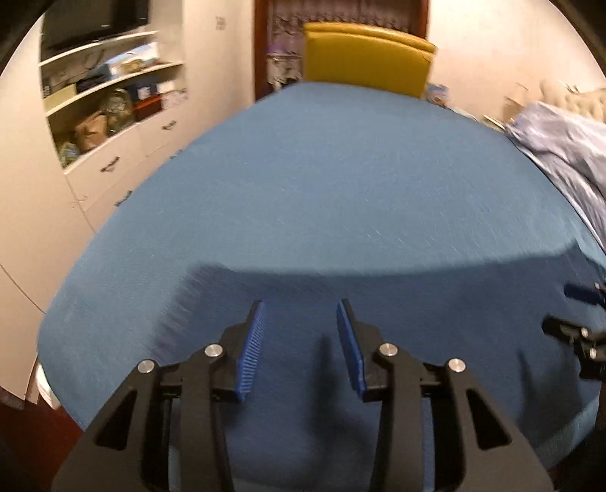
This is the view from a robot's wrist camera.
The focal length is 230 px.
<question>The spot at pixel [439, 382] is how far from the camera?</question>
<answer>0.062 m</answer>
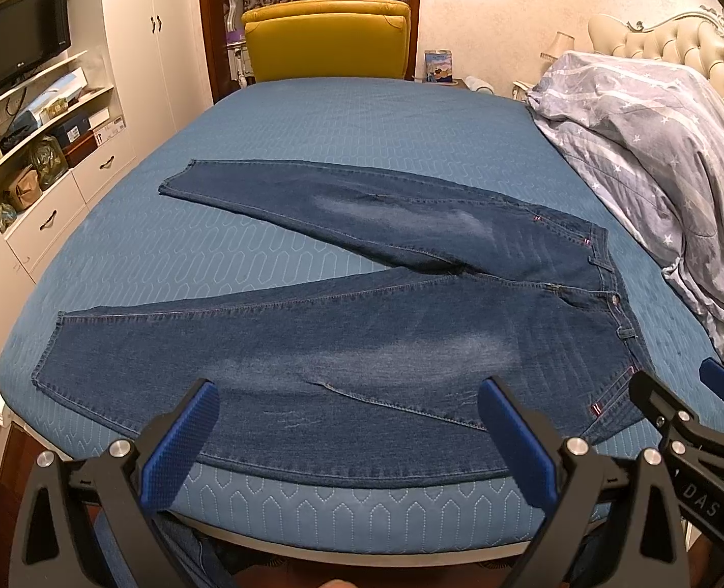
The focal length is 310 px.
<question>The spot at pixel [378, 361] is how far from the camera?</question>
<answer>0.351 m</answer>
